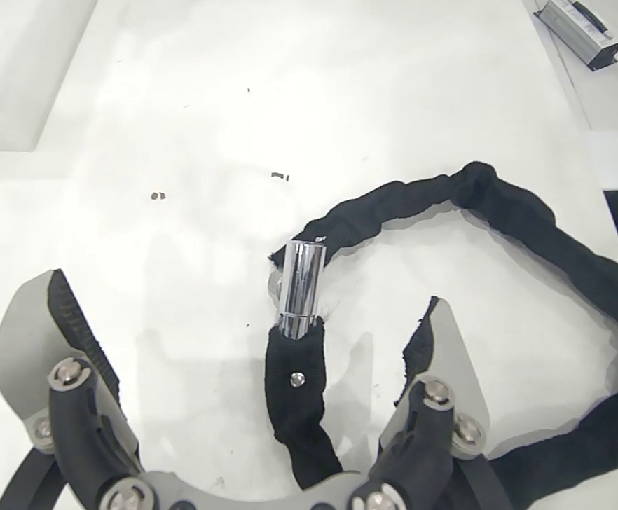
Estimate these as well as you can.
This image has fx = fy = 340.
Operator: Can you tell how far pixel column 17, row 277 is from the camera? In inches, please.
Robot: about 7.1 in
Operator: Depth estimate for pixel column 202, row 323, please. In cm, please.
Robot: about 18.1 cm
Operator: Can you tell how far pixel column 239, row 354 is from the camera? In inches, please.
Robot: about 7.0 in
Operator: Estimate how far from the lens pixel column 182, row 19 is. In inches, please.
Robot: about 10.8 in
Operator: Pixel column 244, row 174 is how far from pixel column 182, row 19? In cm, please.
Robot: about 16.6 cm
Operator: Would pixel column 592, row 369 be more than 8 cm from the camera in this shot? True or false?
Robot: true
